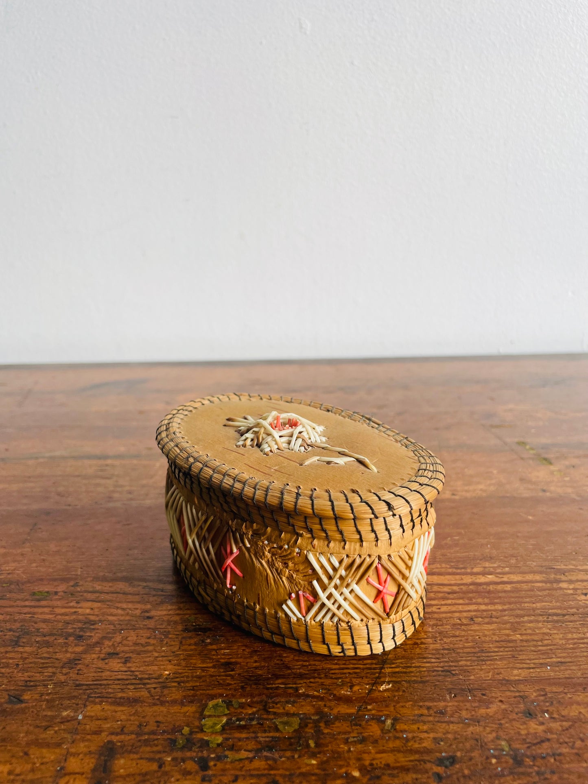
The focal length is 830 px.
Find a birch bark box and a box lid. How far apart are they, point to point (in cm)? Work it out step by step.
Birch bark box: pixel (300, 520), depth ≈ 26.5 cm
Box lid: pixel (298, 480), depth ≈ 27.7 cm
Difference in the image plane ≈ 1.2 cm
Depth difference = 27.7 − 26.5 = 1.2 cm
Straight-line distance = √(difference in the image plane² + depth difference²) = √(1.2² + 1.2²) = 1.7 cm
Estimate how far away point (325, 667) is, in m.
0.276
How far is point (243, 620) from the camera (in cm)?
28.9
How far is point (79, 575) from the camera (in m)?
0.325
